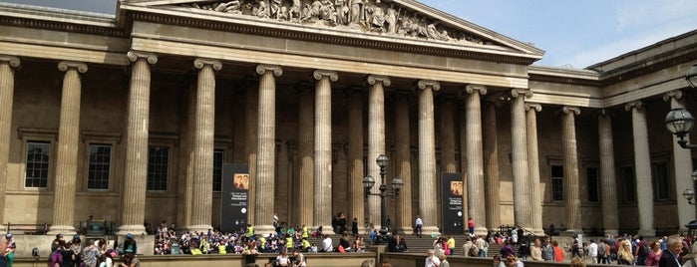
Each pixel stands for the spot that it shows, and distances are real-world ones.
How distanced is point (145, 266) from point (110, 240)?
320 inches

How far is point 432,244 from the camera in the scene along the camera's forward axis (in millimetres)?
33812

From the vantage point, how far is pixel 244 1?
3384cm

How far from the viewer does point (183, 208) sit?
34.4 meters

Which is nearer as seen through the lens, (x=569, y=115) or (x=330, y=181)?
(x=330, y=181)

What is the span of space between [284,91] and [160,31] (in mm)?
10163

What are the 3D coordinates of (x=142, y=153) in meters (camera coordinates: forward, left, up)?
(31.20, 9.39, -0.93)

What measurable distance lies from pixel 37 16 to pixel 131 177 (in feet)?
29.1

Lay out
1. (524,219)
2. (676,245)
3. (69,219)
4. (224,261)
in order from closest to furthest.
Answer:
(676,245) < (224,261) < (69,219) < (524,219)

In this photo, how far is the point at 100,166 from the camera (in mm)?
36500

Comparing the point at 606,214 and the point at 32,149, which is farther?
the point at 606,214

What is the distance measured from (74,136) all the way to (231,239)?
31.1 ft

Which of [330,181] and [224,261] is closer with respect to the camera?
[224,261]

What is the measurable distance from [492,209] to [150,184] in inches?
765

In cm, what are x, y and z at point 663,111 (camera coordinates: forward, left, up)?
(4381, -2013, 143)

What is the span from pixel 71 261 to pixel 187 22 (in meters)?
16.1

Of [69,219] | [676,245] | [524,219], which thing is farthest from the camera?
[524,219]

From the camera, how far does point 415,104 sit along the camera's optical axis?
42.3m

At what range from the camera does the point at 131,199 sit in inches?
1208

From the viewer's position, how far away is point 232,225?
30.4 metres

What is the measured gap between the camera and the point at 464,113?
43094mm

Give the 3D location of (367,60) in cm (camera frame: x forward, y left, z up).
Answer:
(3597, -99, 384)

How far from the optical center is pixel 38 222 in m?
34.1
